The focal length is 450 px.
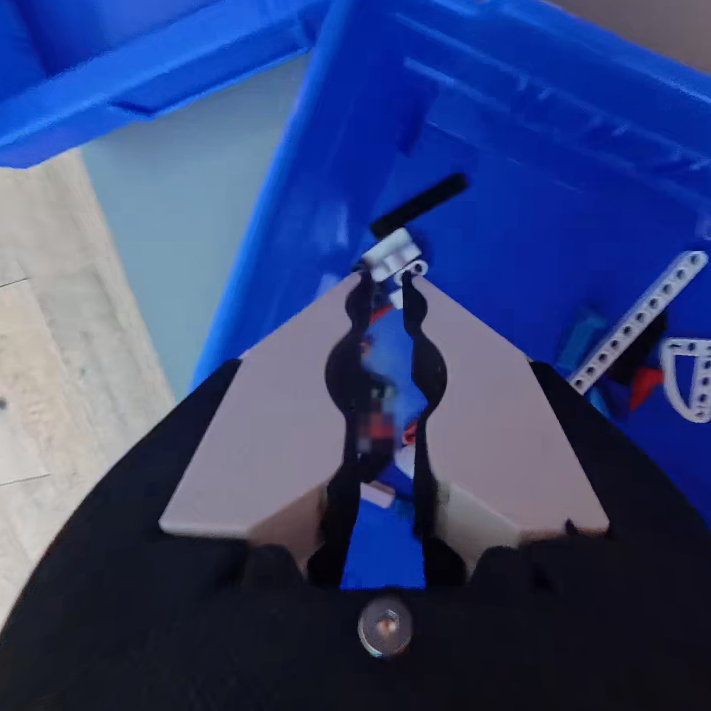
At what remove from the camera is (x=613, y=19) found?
165 millimetres

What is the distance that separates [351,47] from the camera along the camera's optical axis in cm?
10.6

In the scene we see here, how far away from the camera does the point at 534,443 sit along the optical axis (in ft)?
0.251

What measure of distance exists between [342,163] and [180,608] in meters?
0.125

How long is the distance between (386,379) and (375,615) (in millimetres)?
172

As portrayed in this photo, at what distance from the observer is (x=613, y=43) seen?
0.291ft

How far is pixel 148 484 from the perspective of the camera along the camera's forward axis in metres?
0.075

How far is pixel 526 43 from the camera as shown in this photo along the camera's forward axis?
99mm

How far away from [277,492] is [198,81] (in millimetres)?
166

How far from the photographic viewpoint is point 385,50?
0.124m

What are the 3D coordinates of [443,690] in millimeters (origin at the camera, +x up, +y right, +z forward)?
(-33, 9, 48)

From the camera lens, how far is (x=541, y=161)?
173mm

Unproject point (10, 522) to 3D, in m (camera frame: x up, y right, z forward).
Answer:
(-0.413, -0.867, 1.255)

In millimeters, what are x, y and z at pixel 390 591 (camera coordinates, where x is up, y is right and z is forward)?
(-28, 4, 56)

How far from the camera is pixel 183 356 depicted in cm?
24.7
